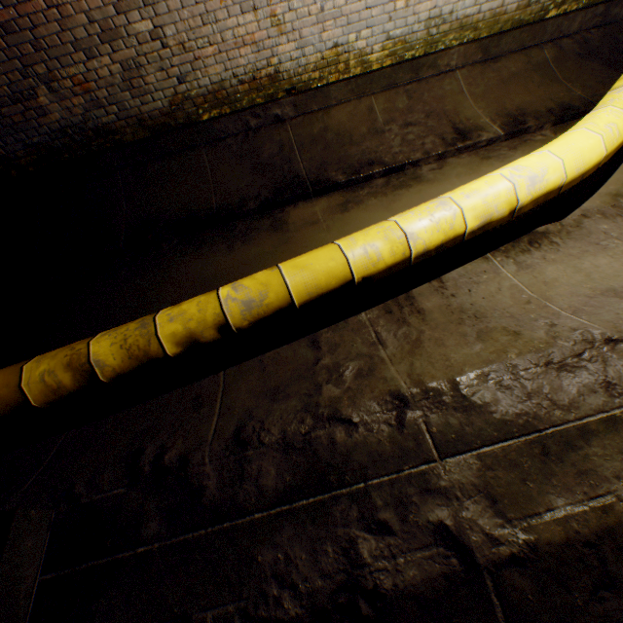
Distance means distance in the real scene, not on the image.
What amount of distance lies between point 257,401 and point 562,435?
176 centimetres

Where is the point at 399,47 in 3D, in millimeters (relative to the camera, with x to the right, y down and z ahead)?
(1194, -3583, 4223)

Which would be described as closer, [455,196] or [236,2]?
[455,196]

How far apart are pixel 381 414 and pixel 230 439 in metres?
0.92

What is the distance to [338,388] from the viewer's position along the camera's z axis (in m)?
2.07

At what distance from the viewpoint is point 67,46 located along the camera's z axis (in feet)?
11.5

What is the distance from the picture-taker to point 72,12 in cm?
333

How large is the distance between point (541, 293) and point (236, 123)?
4.28m

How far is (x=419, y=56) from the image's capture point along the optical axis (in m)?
4.35

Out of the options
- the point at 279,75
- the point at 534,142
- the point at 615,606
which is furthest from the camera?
the point at 279,75

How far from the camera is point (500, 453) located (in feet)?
5.25

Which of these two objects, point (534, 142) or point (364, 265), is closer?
point (364, 265)

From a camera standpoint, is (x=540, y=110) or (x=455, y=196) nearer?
(x=455, y=196)

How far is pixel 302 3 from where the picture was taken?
12.1 ft

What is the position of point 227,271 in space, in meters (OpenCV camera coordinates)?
(-0.95, -0.45, 3.51)

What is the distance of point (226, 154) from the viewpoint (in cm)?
441

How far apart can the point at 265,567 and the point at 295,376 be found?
3.63ft

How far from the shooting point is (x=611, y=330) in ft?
6.14

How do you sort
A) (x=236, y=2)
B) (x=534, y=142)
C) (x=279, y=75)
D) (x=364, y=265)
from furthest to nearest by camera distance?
(x=279, y=75)
(x=534, y=142)
(x=236, y=2)
(x=364, y=265)

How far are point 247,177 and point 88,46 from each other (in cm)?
218

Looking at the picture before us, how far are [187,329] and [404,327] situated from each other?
1.63 metres

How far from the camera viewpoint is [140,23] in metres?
3.51

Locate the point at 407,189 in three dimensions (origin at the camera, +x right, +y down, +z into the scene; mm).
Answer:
(1171, -1491, 3803)
